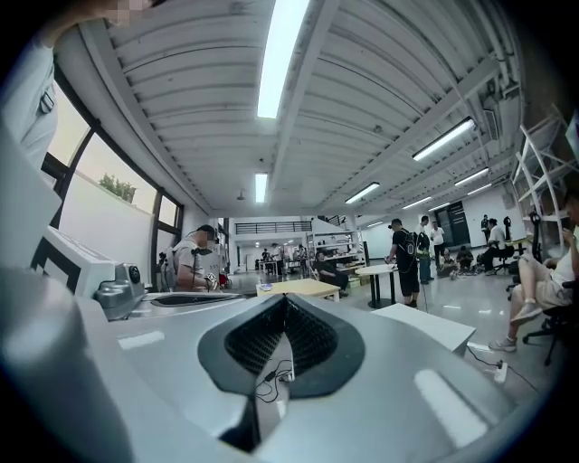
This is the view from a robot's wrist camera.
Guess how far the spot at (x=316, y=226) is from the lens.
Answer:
Approx. 15.1 feet
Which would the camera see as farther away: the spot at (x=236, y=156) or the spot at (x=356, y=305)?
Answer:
The spot at (x=356, y=305)
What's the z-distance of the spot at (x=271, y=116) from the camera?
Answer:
Approx. 3.3 feet
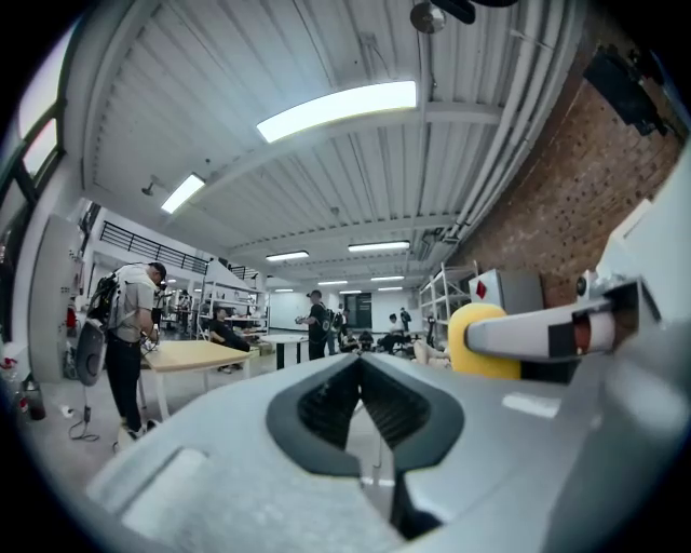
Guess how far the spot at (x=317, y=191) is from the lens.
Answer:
Approx. 6.5 feet
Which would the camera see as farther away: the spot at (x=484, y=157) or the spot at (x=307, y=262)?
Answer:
The spot at (x=307, y=262)
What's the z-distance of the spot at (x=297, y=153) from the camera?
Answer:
Approx. 4.6 feet
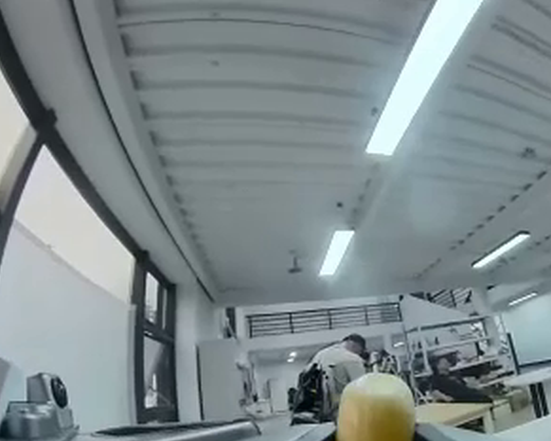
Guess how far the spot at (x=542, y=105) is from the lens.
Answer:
Approx. 4.8 feet
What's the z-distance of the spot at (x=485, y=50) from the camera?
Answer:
Approx. 4.2 feet
